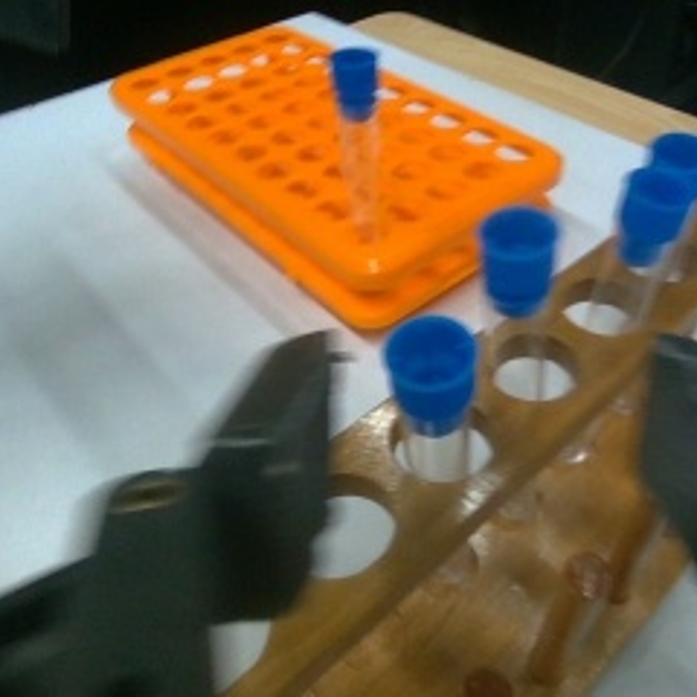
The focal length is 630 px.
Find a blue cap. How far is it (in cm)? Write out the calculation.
Position in the image: (428, 347)
Opposite edges: (429, 318), (429, 434)
Size in the image = 434 - 318 = 116 px
Actual size ≈ 2.1 cm
Depth = focal length · actual size / size in the image = 630 · 2.1 / 116 = 11.4 cm
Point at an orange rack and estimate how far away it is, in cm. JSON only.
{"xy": [233, 108], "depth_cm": 34.0}
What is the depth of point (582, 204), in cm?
34.8
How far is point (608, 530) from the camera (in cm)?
19.9
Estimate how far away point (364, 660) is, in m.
0.174
